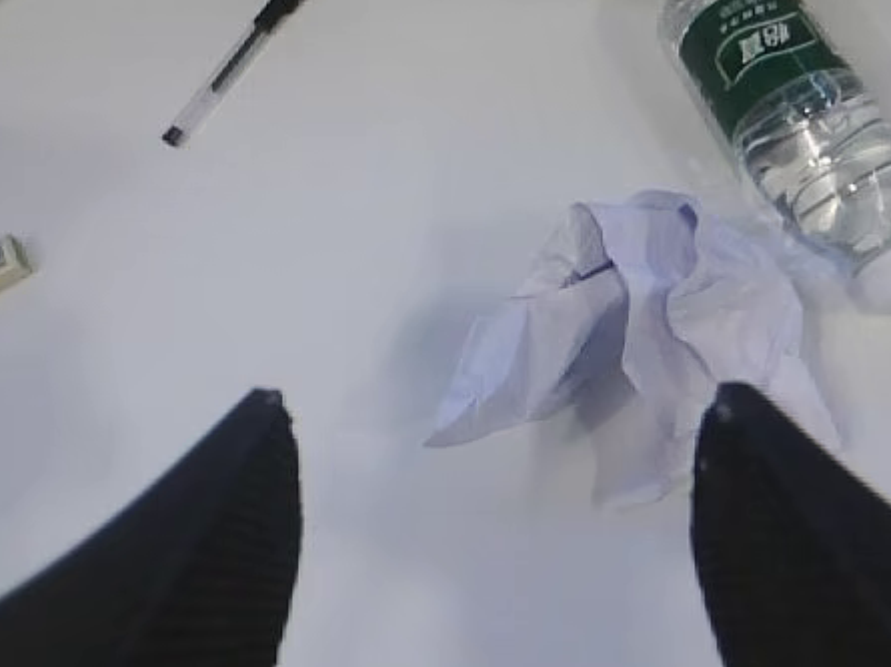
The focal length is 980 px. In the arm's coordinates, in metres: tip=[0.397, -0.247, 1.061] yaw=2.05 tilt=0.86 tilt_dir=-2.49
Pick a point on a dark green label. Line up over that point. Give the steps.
Dark green label: at (759, 51)
Where the gripper would land: (616, 570)
Error right in the image: about 0.074 m
Error up in the image: about 0.201 m
Image right, in the arm's axes = (cos(yaw), sin(yaw)) = (cos(2.05), sin(2.05)) = (-0.461, 0.887)
Image up, in the arm's axes = (-sin(yaw), cos(yaw)) = (-0.887, -0.461)
Move = error right * image right + error up * image up = 0.074 * (-0.461, 0.887) + 0.201 * (-0.887, -0.461) = (-0.212, -0.027) m
New position = tip + move = (0.397, -0.247) + (-0.212, -0.027) = (0.185, -0.274) m
Length of the move = sqrt((-0.212)^2 + (-0.027)^2) = 0.214 m
Lined up before moving (within 0.02 m)? 0.214 >= 0.02, so no
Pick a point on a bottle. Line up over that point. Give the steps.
Bottle: at (797, 123)
Where the gripper would land: (616, 570)
Error right in the image: about 0.085 m
Error up in the image: about 0.166 m
Image right, in the arm's axes = (cos(yaw), sin(yaw)) = (cos(2.05), sin(2.05)) = (-0.461, 0.887)
Image up, in the arm's axes = (-sin(yaw), cos(yaw)) = (-0.887, -0.461)
Move = error right * image right + error up * image up = 0.085 * (-0.461, 0.887) + 0.166 * (-0.887, -0.461) = (-0.186, -0.001) m
New position = tip + move = (0.397, -0.247) + (-0.186, -0.001) = (0.211, -0.248) m
Length of the move = sqrt((-0.186)^2 + (-0.001)^2) = 0.186 m
Lined up before moving (within 0.02 m)? 0.186 >= 0.02, so no
